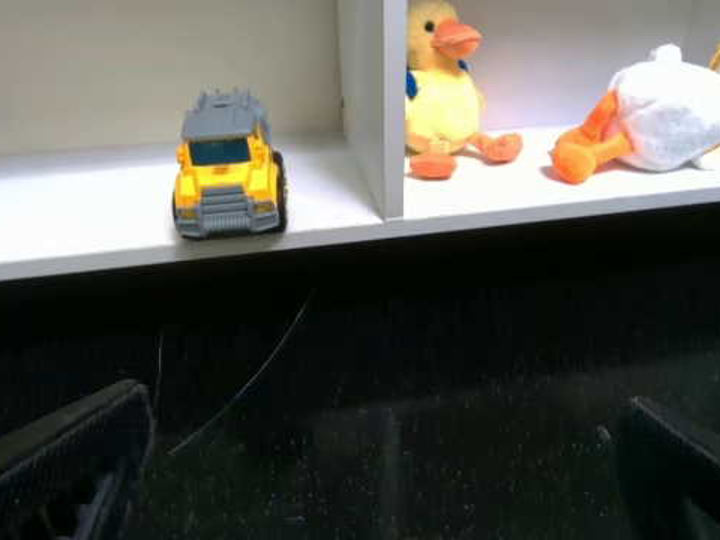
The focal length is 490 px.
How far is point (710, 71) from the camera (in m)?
0.33
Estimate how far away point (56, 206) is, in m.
0.34
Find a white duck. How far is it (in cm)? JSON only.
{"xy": [675, 107], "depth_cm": 32.1}
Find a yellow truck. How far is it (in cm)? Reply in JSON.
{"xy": [233, 179], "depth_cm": 26.0}
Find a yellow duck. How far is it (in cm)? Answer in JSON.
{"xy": [443, 99], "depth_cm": 35.5}
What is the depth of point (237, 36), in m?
0.40
